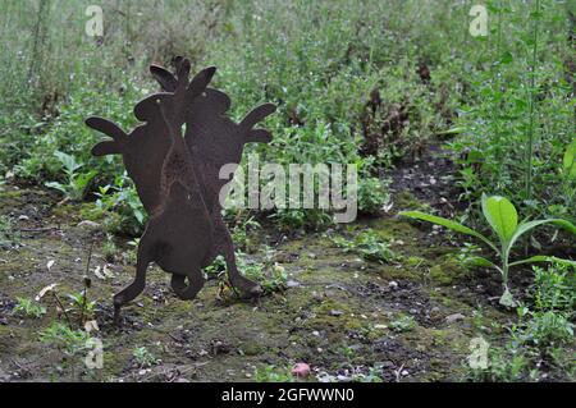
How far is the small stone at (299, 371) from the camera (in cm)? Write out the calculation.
Endpoints: (291, 370), (310, 370)
Real span: about 6.8 cm
Apparent span = 310 - 291 = 19 px
Focal length: about 900 px
Distance = focal length * real span / apparent span = 900 * 6.8 / 19 = 322.1 cm
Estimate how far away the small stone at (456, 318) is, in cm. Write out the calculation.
Endpoints: (445, 320), (464, 315)
Real span: about 8.2 cm
Apparent span = sqrt((464 - 445)^2 + (320 - 315)^2) = 20 px
Distance = focal length * real span / apparent span = 900 * 8.2 / 20 = 369.0 cm
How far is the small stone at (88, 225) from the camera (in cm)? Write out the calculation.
Endpoints: (78, 222), (100, 226)
Real span: about 10.5 cm
Apparent span = sqrt((100 - 78)^2 + (226 - 222)^2) = 22 px
Distance = focal length * real span / apparent span = 900 * 10.5 / 22 = 429.5 cm
